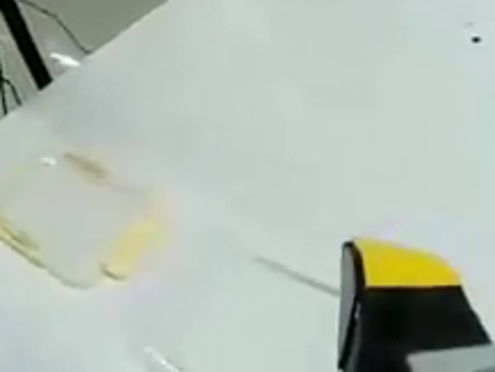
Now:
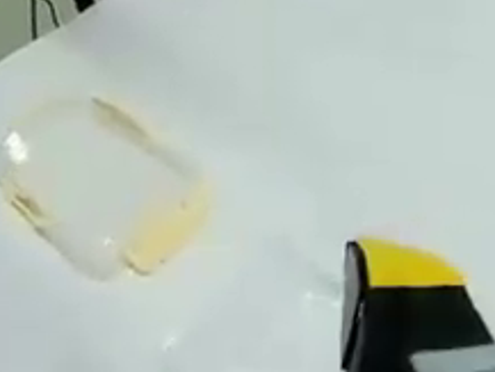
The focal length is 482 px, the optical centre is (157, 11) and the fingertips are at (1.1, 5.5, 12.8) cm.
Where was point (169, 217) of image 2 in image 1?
[140, 235]
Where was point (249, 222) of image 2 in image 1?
[203, 230]
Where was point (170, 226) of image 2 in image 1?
[141, 242]
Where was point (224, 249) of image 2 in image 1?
[184, 253]
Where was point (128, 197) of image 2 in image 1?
[102, 224]
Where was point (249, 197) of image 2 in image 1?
[202, 212]
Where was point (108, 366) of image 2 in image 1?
[101, 354]
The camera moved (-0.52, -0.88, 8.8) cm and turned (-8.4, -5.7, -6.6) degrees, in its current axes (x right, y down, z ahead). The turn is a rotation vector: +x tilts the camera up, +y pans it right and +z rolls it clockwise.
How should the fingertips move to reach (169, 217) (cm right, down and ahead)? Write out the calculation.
Match in image 1: (140, 235)
Lens distortion: too large to triangulate
Estimated depth ~ 29.1 cm
Right of the camera ~ 0.8 cm
Down from the camera ~ 13.3 cm
Offset = (right, down, depth) - fingertips = (0.8, 13.3, 29.1) - (1.1, 5.5, 12.8) = (-0.3, 7.8, 16.3) cm
Would the fingertips close on that exact spot? no
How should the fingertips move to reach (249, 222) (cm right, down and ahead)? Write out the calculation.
Match in image 1: (203, 230)
Lens distortion: large, but it mostly cancels out here
With the camera's turn undone = (203, 230) rotated by (8.4, 5.7, 6.6) degrees = (228, 158)
Shift in y = 158 - 222 = -64 px
Pixels from centre = 158 - 11 = 147 px
Depth = (focal length * move down - pixels from centre * move ahead) / shift = (482 * (-0.88) - 147 * 8.8) / (-64) = (-424.16 - 1293.6) / (-64) = -1717.76 / (-64) = 26.8 cm
Right of the camera ~ 5.5 cm
Down from the camera ~ 12.7 cm
Offset = (right, down, depth) - fingertips = (5.5, 12.7, 26.8) - (1.1, 5.5, 12.8) = (4.4, 7.2, 14.0) cm
Would the fingertips close on that exact spot? no
